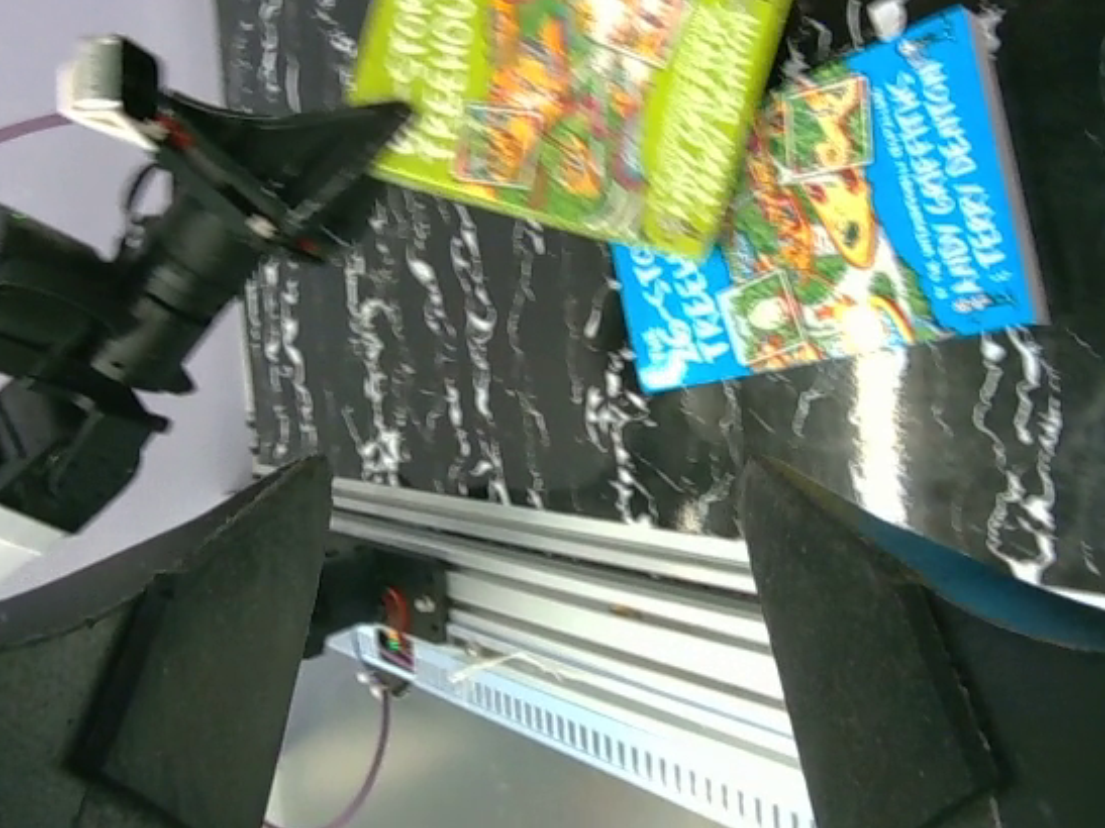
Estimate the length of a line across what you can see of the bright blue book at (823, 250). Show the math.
True size ≈ 12.7 cm
Edge pixels: (790, 85), (844, 356)
Size in pixels = √((844 - 790)² + (356 - 85)²) = 276 px
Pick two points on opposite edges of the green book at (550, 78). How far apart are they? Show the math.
True size ≈ 19.9 cm
Edge pixels: (361, 39), (751, 120)
Size in pixels = √((751 - 361)² + (120 - 39)²) = 398 px
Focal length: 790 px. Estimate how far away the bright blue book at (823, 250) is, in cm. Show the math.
Distance = focal length × true size / size in pixels = 790 × 12.7 / 276 = 36.4 cm
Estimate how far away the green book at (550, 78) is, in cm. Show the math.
Distance = focal length × true size / size in pixels = 790 × 19.9 / 398 = 39.5 cm
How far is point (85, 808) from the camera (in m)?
0.071
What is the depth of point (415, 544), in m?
0.655
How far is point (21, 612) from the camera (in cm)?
7.7
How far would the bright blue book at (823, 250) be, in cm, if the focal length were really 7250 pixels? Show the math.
Distance = focal length × true size / size in pixels = 7250 × 12.7 / 276 = 333.6 cm
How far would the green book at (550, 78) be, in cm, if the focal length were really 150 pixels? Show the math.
Distance = focal length × true size / size in pixels = 150 × 19.9 / 398 = 7.5 cm
